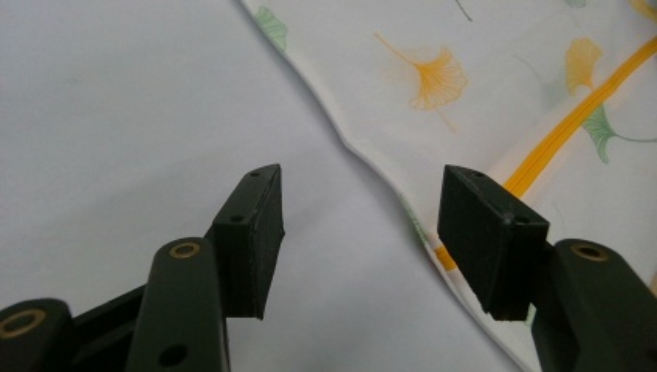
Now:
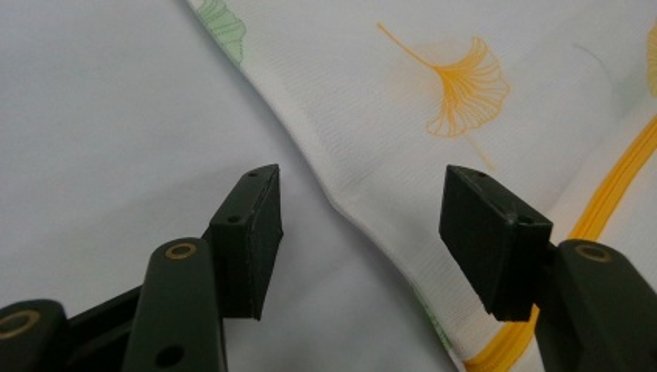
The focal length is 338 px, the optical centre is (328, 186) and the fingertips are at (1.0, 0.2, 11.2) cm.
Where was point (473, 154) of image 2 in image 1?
[441, 121]
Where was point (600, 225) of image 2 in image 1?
[531, 179]
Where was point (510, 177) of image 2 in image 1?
[467, 137]
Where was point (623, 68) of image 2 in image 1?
[549, 75]
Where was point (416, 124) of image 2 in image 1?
[402, 100]
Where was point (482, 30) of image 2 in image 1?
[449, 42]
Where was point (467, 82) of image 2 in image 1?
[437, 76]
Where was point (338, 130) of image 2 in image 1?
[349, 98]
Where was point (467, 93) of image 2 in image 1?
[437, 83]
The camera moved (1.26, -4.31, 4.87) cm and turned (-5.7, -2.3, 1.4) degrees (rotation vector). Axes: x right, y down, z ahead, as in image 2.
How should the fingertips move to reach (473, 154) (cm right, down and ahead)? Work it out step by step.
Match in image 1: (441, 121)
Lens distortion: small
Without the rotation = (441, 121) rotated by (5.7, 2.3, -1.4) degrees = (457, 81)
Parallax in y = 81 − 154 = -73 px
Pixels from centre = 81 − 186 = -105 px
Depth = (focal length × move down − pixels from centre × move ahead) ÷ parallax = (338 × (-4.31) − (-105) × 4.87) ÷ (-73) = (-1456.78 − (-511.35)) ÷ (-73) = -945.43 ÷ (-73) = 13.0 cm
Right of the camera = (x − centre x) × depth ÷ focal length = (473 − 328) × 13.0 ÷ 338 = 5.6 cm
Down from the camera = (y − centre y) × depth ÷ focal length = (154 − 186) × 13.0 ÷ 338 = -1.2 cm
Offset = (right, down, depth) − fingertips = (5.6, -1.2, 13.0) − (1.0, 0.2, 11.2) = (4.6, -1.4, 1.8) cm
Between the fingers? no
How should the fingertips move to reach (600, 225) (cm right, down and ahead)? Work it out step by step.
Match in image 1: (531, 179)
Lens distortion: small
Without the rotation = (531, 179) rotated by (5.7, 2.3, -1.4) degrees = (551, 139)
Parallax in y = 139 − 225 = -86 px
Pixels from centre = 139 − 186 = -47 px
Depth = (focal length × move down − pixels from centre × move ahead) ÷ parallax = (338 × (-4.31) − (-47) × 4.87) ÷ (-86) = (-1456.78 − (-228.89)) ÷ (-86) = -1227.89 ÷ (-86) = 14.3 cm
Right of the camera ≈ 11.7 cm
Down from the camera ≈ 1.7 cm
Offset = (right, down, depth) − fingertips = (11.7, 1.7, 14.3) − (1.0, 0.2, 11.2) = (10.7, 1.5, 3.1) cm
Between the fingers? no
